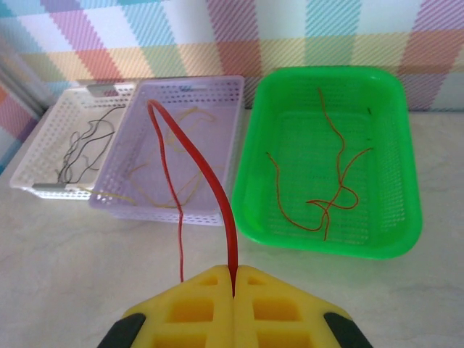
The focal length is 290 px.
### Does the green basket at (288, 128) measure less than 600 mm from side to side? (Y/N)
Y.

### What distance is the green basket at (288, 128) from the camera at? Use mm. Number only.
618

